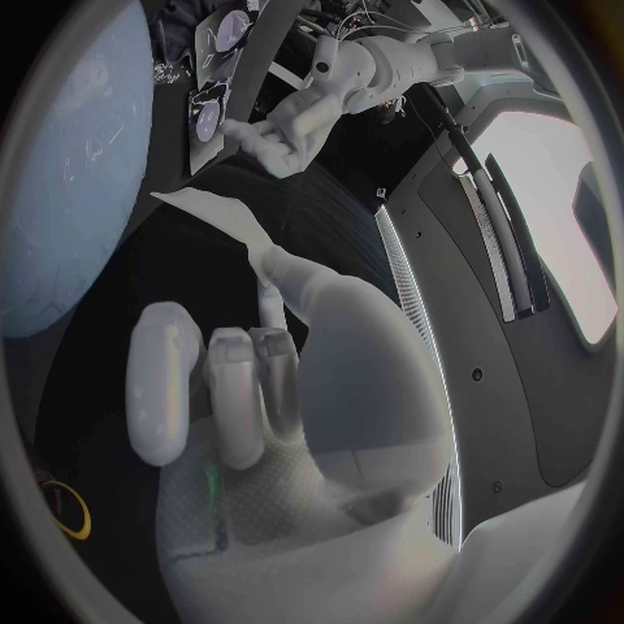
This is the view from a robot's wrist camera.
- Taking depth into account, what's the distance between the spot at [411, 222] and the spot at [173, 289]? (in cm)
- 248.3 cm
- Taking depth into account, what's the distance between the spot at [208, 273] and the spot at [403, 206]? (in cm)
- 255.6 cm
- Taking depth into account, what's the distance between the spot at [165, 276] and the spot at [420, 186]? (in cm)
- 275.0 cm
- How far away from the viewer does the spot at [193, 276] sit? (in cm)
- Estimated at 63.7 cm.
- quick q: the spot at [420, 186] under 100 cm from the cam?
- No
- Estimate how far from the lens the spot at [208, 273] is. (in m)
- Looks like 0.684 m.
